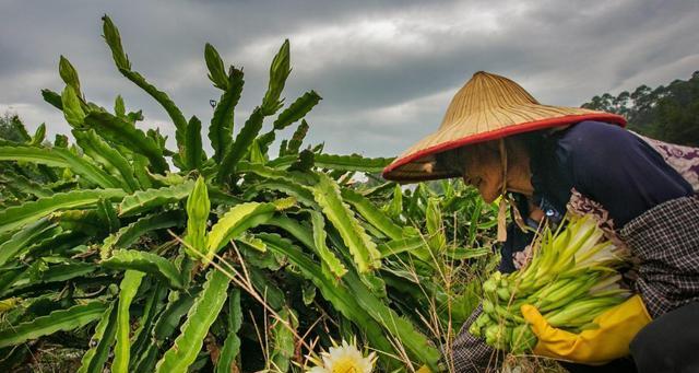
Question: What's the biggest dimension of the conical straw hat?
Answer: 0.489 m

Question: Estimate depth: the conical straw hat.
Answer: 1.189 m

